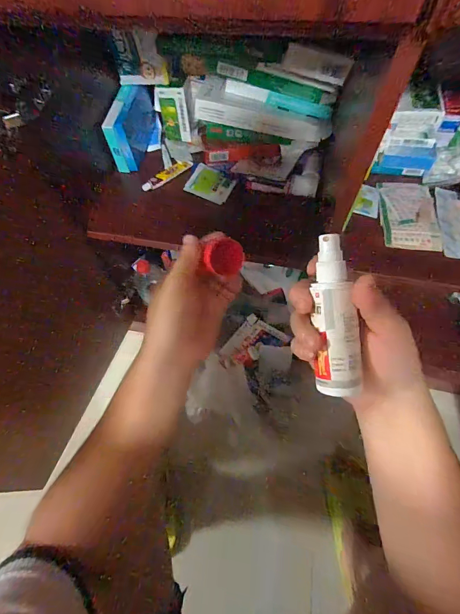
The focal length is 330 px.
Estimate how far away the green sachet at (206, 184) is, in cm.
60.6
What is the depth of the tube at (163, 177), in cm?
62.5
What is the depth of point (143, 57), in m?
0.549
